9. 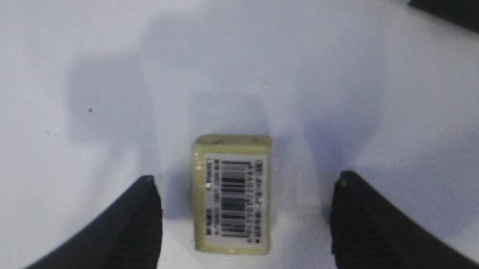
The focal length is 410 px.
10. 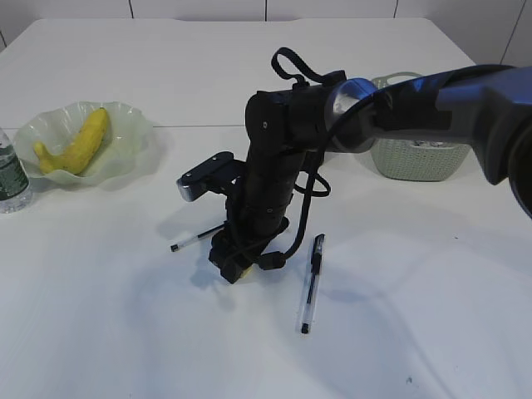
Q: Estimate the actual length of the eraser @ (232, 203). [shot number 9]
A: Approx. 3.4 cm.
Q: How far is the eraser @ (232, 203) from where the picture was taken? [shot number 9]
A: Approx. 11.3 cm.
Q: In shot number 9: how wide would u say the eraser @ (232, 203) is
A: Approx. 2.2 cm.
